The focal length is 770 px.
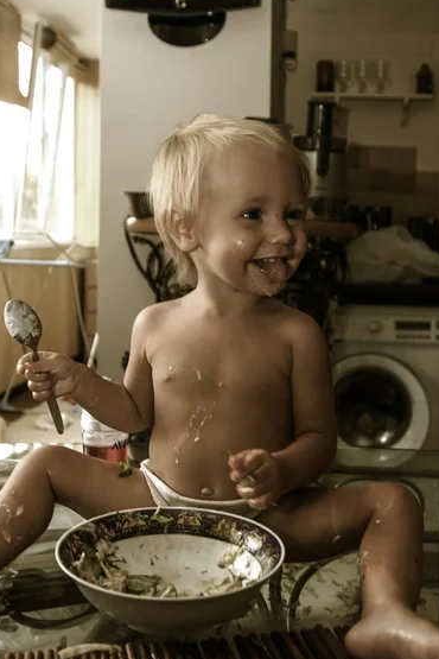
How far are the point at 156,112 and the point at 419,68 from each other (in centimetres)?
172

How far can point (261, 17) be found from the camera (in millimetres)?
2037

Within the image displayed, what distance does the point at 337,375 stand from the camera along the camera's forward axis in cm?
238

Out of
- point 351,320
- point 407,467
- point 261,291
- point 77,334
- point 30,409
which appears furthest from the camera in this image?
point 77,334

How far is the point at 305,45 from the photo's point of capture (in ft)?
11.0

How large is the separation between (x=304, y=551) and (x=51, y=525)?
0.24 meters

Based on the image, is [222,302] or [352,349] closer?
[222,302]

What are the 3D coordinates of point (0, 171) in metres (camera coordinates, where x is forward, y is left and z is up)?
(3.85, 1.10, 0.79)

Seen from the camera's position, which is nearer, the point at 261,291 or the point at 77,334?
the point at 261,291

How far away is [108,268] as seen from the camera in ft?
7.00

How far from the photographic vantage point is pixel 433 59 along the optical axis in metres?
3.34

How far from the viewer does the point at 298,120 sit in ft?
11.0

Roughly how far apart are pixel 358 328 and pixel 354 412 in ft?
0.96

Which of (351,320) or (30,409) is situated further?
(30,409)

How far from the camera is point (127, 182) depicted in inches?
82.3

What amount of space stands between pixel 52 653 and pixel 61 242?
4.35 m

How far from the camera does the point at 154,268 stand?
212cm

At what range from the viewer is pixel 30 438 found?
100.0 inches

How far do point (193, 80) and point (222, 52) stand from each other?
10 centimetres

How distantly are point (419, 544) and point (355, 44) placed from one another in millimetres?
3115

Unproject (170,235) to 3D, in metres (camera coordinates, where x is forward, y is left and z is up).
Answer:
(0.82, 0.05, 0.10)

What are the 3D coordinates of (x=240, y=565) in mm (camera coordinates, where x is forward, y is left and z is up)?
(565, -15, -175)

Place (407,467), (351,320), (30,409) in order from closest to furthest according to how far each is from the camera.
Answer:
(407,467)
(351,320)
(30,409)
